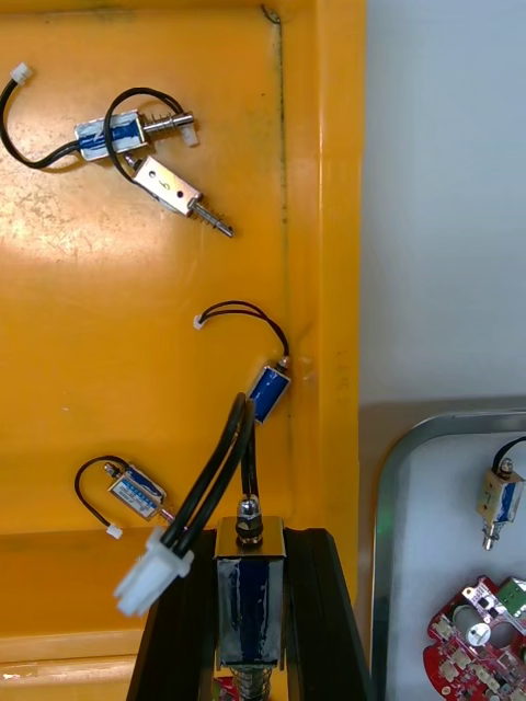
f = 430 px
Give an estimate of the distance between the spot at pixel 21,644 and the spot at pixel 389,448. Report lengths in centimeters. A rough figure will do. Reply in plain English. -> The Euclidean distance from the spot at pixel 21,644 to the spot at pixel 389,448 measures 20 centimeters.
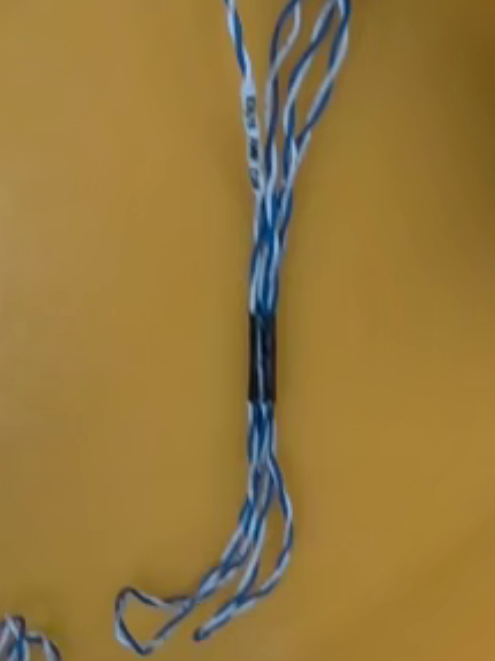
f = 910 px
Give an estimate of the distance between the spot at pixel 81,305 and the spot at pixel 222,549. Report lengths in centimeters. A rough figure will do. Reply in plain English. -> The Euclidean distance from the spot at pixel 81,305 to the spot at pixel 222,549 measures 6 centimeters.
